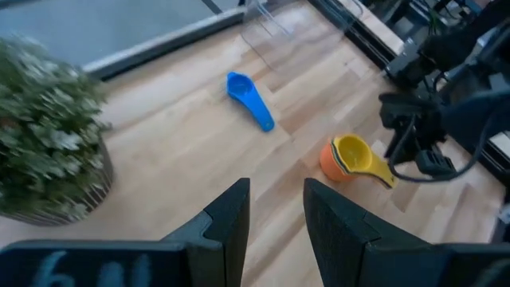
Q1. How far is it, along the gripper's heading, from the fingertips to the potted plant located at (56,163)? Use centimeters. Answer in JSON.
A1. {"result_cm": 9.5}

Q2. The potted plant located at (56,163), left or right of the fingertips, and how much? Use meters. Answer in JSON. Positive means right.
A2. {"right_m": -0.175}

